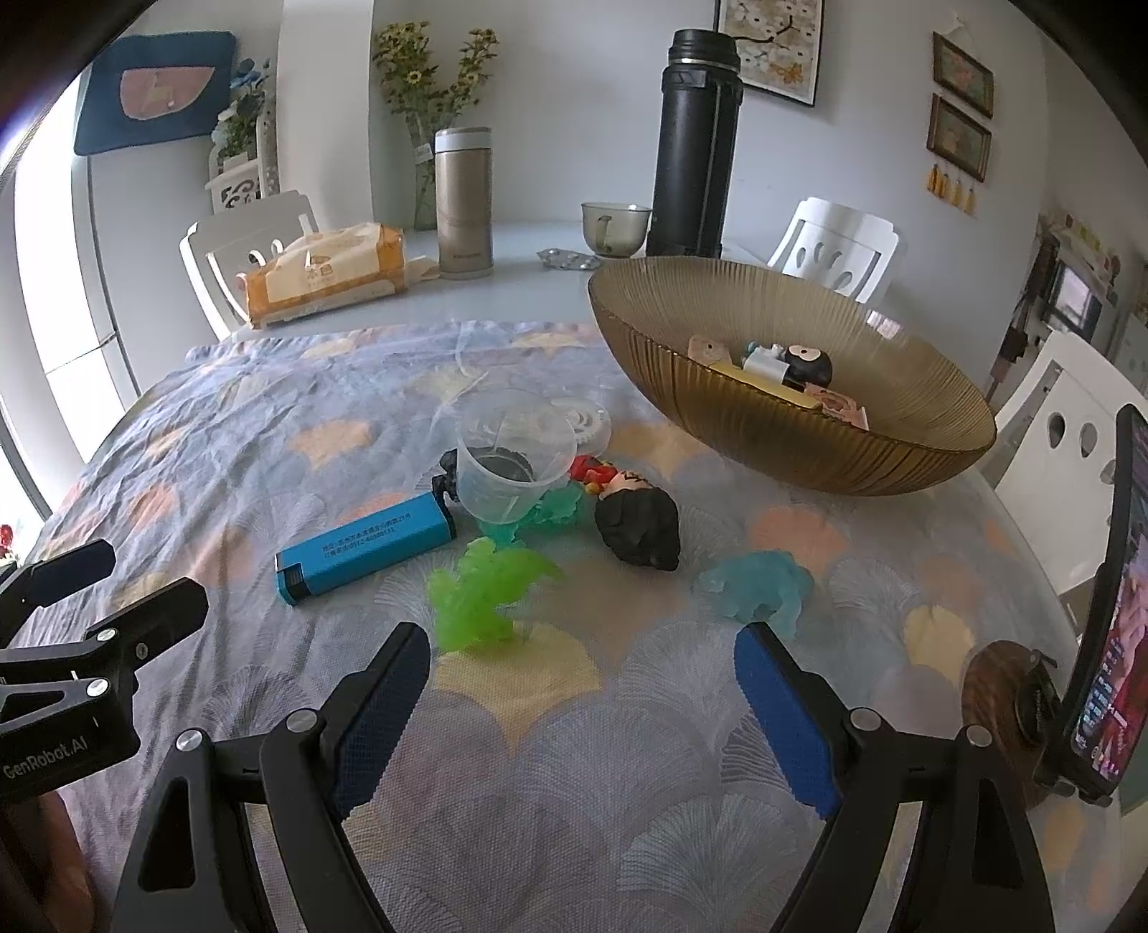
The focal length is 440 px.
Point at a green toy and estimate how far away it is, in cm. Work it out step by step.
Pixel: (492, 578)
Endpoints: (437, 647), (517, 547)
Apparent span = √((517 − 437)² + (647 − 547)²) = 128 px
Physical span ≈ 4.4 cm
Distance = focal length × physical span ÷ apparent span = 440 × 4.4 ÷ 128 = 15.1 cm
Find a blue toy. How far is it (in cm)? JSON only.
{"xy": [763, 584], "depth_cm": 15.2}
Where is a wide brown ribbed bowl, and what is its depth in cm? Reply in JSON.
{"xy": [930, 423], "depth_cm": 22.3}
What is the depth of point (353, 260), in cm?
37.5
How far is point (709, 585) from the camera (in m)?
0.155
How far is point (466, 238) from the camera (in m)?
0.438
